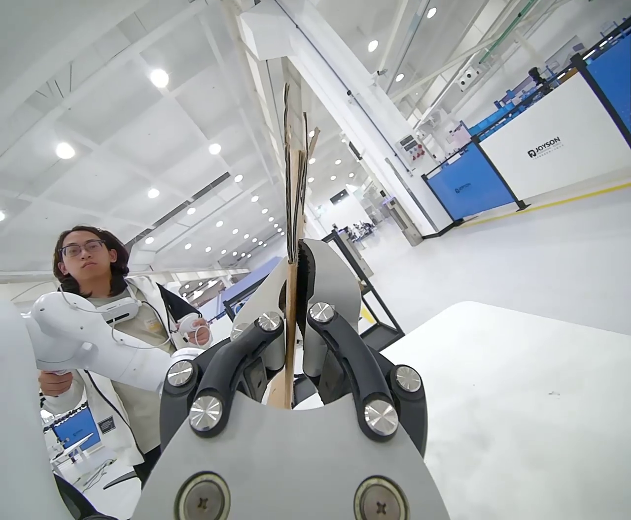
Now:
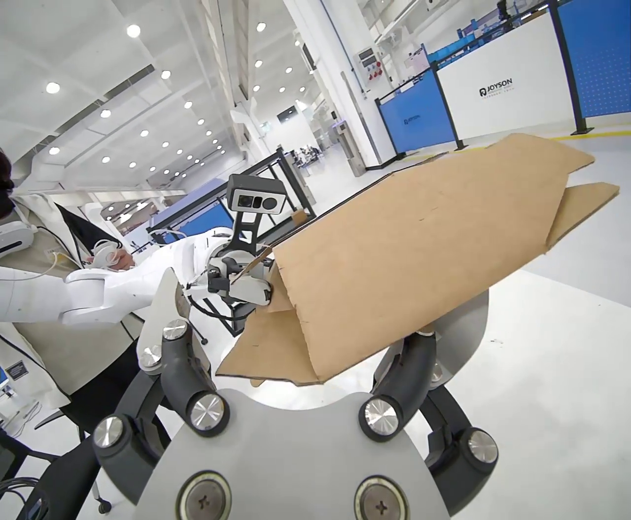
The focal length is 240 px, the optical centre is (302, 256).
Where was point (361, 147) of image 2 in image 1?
[414, 218]
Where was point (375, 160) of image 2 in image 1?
[431, 229]
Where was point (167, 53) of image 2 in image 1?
[240, 162]
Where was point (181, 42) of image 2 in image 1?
[253, 153]
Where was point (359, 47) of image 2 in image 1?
[399, 136]
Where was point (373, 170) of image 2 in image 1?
[430, 238]
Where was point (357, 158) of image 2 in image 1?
[411, 228]
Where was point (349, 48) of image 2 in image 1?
[390, 139]
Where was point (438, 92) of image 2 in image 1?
[484, 161]
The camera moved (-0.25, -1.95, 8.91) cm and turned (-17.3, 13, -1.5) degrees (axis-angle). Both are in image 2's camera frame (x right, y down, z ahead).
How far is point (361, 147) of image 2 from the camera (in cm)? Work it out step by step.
In image 1: (414, 218)
Lens distortion: small
Without the rotation = (414, 218) rotated by (17.3, -13, 1.5) degrees = (362, 146)
Disparity in x = 362 - 361 = 1 px, too small to triangulate
Estimated depth ~ 426.3 cm
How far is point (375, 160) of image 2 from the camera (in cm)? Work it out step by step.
In image 1: (431, 229)
Lens distortion: small
Without the rotation = (431, 229) rotated by (17.3, -13, 1.5) degrees = (376, 159)
Disparity in x = 376 - 375 = 1 px, too small to triangulate
Estimated depth ~ 417.5 cm
